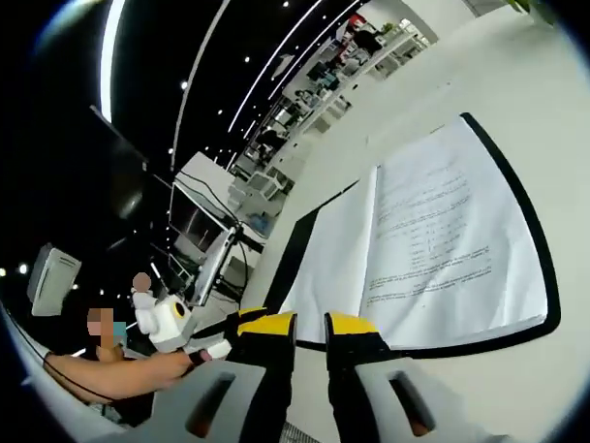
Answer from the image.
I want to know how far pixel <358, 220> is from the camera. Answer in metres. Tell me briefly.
The camera is 0.306m from pixel <358, 220>.

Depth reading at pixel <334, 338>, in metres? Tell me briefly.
0.080m, roughly.

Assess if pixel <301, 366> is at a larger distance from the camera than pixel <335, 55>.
no

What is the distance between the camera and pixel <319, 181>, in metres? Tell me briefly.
0.629m.

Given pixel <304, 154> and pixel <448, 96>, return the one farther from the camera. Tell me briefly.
Pixel <304, 154> sits farther back.

